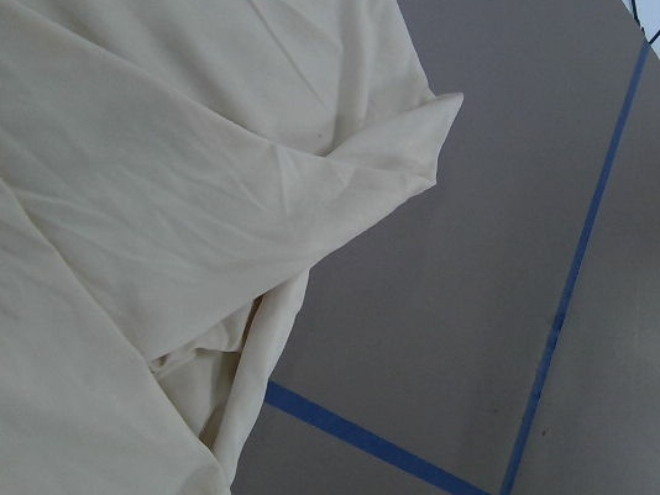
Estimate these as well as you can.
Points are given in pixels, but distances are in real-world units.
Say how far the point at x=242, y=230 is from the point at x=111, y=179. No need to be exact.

Approx. 6 centimetres

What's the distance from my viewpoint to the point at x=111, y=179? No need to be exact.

Approx. 22 centimetres

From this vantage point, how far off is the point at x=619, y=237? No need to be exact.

Approx. 46 centimetres

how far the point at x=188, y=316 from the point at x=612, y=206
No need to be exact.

Approx. 37 centimetres

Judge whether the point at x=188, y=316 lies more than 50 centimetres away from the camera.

No

